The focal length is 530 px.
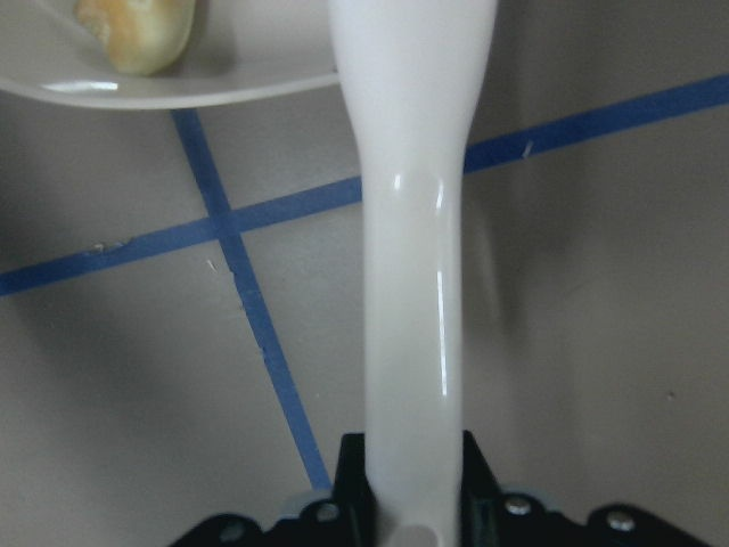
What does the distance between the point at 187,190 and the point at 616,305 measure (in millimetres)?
175

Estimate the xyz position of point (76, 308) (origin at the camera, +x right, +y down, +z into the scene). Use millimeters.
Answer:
(-128, 15, 235)

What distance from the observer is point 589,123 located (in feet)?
0.604

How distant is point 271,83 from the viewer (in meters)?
0.178

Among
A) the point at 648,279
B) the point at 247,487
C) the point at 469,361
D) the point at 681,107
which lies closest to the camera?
the point at 681,107

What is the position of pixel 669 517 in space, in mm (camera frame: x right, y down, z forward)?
(138, 111, 240)

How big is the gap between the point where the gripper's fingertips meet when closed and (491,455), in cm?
9.3

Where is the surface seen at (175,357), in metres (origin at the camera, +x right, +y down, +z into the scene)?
(-0.086, 0.037, 0.238)

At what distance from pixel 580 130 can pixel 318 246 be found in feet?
0.346

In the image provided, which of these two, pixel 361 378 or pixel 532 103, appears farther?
pixel 361 378

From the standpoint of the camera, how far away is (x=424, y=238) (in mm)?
124

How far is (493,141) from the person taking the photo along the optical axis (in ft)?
0.623

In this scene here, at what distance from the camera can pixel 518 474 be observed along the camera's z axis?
241mm

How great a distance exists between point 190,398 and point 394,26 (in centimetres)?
19.1

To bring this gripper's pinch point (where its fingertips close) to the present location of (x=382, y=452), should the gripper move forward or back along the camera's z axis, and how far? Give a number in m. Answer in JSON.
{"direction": "back", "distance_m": 0.035}

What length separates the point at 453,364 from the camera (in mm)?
126

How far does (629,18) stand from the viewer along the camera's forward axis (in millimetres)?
171

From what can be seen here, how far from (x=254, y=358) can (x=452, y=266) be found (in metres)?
0.134

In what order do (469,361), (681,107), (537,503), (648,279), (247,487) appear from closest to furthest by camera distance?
1. (537,503)
2. (681,107)
3. (648,279)
4. (469,361)
5. (247,487)

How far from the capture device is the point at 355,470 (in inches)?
5.30

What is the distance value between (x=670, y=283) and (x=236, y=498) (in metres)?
0.221

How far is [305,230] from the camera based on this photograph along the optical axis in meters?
0.210

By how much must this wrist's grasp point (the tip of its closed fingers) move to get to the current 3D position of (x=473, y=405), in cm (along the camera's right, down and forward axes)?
(3.4, -0.1, 6.9)

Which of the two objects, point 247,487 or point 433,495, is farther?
point 247,487

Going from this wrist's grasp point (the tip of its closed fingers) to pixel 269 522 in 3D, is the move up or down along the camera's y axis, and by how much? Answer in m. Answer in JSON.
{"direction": "down", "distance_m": 0.067}

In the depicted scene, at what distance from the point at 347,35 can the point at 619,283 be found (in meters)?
0.141

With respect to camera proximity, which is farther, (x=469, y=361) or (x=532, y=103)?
(x=469, y=361)
